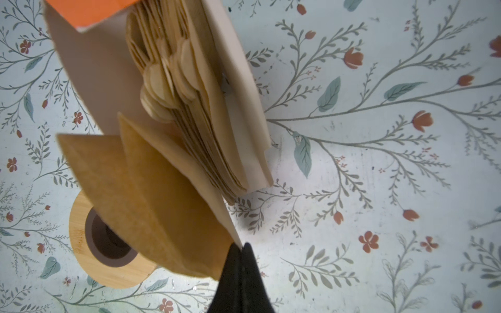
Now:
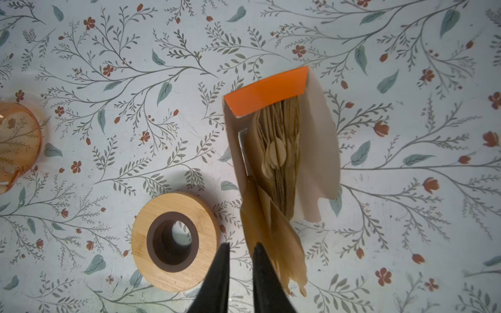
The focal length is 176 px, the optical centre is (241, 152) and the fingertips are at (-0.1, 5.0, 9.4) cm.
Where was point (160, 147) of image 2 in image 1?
[96, 128]
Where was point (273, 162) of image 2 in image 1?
[158, 94]
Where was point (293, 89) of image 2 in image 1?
out of view
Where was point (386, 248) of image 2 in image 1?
[369, 207]
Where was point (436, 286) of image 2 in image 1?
[435, 245]
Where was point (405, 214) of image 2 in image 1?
[391, 162]
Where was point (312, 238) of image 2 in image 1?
[279, 208]
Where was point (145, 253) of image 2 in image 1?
[86, 249]
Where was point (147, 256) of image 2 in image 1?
[89, 252]
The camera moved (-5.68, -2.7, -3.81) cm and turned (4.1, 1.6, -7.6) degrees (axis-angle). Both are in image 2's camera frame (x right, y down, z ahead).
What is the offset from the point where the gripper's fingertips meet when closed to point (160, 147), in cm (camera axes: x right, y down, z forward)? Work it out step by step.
Match in image 1: (96, 128)
Lens distortion: small
Without the rotation = (96, 128) rotated by (-4.1, -1.6, 7.6) degrees = (93, 121)
Shift in x = 93 - 160 = -67 px
Pixels from centre = 93 - 241 = -148 px
Depth = (focal length * move right - pixels from centre * move ahead) / shift = (176 * (-5.68) - (-148) * (-3.81)) / (-67) = (-999.68 - 563.88) / (-67) = -1563.56 / (-67) = 23.3 cm
Right of the camera = (x - centre x) * depth / focal length = (160 - 241) * 23.3 / 176 = -10.7 cm
Down from the camera = (y - centre y) * depth / focal length = (147 - 152) * 23.3 / 176 = -0.7 cm
From the fingertips = (right, down, depth) - fingertips = (-10.7, -0.7, 23.3) - (-0.1, 5.0, 9.4) = (-10.6, -5.7, 13.9) cm
Between the fingers? no
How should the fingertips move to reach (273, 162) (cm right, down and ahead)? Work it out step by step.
Match in image 1: (158, 94)
Lens distortion: small
Without the rotation = (158, 94) rotated by (-4.1, -1.6, 7.6) degrees = (161, 96)
Shift in x = 161 - 273 = -112 px
Pixels from centre = 161 - 241 = -80 px
Depth = (focal length * move right - pixels from centre * move ahead) / shift = (176 * (-5.68) - (-80) * (-3.81)) / (-112) = (-999.68 - 304.8) / (-112) = -1304.48 / (-112) = 11.6 cm
Right of the camera = (x - centre x) * depth / focal length = (273 - 241) * 11.6 / 176 = 2.1 cm
Down from the camera = (y - centre y) * depth / focal length = (162 - 152) * 11.6 / 176 = 0.7 cm
From the fingertips = (right, down, depth) - fingertips = (2.1, 0.7, 11.6) - (-0.1, 5.0, 9.4) = (2.2, -4.3, 2.2) cm
Between the fingers? no
